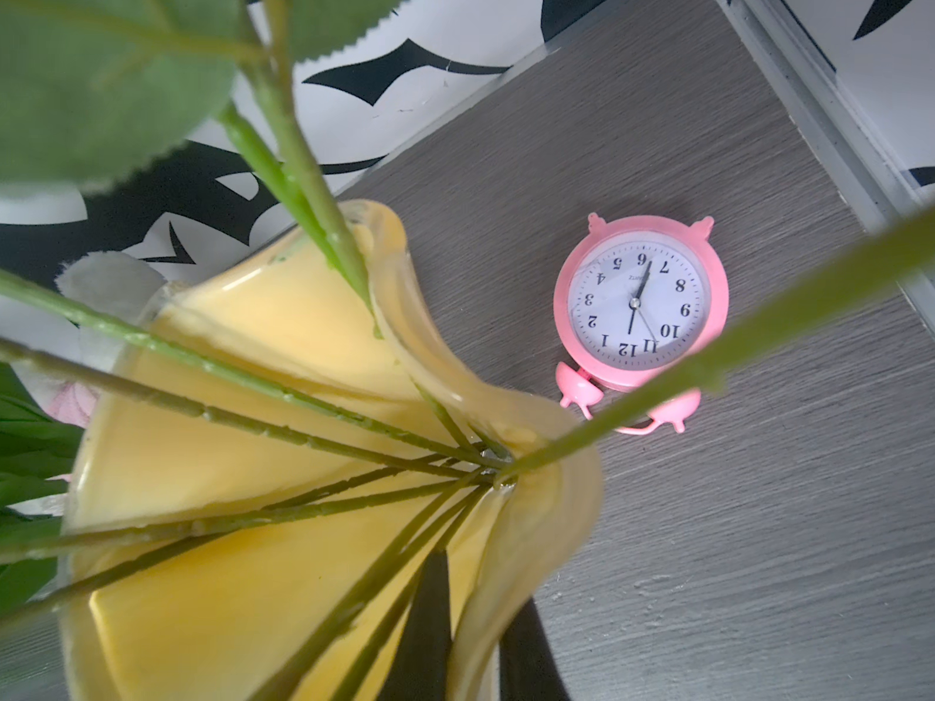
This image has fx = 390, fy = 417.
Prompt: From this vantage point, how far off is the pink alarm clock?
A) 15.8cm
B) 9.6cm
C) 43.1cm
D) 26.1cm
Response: D

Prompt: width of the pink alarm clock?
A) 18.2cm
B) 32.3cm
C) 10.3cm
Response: C

